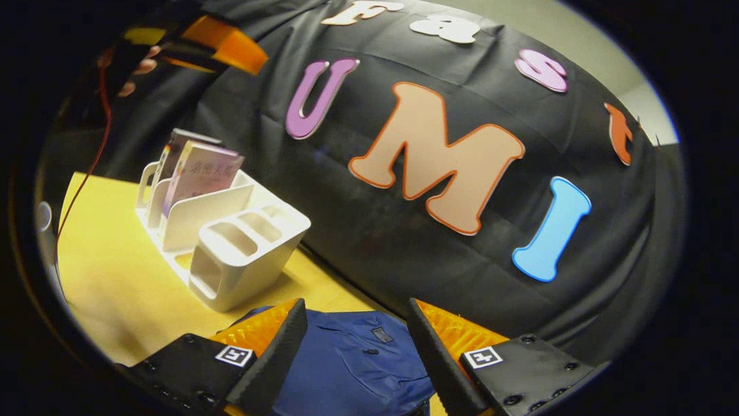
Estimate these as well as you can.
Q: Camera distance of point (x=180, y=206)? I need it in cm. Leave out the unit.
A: 27.3
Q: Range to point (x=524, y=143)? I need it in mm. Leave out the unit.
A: 408
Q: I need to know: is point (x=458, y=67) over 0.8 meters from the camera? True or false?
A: false
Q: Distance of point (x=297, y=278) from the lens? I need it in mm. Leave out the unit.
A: 515
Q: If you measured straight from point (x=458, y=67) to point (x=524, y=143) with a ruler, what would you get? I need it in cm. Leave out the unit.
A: 29.2
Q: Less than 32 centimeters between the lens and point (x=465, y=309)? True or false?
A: false
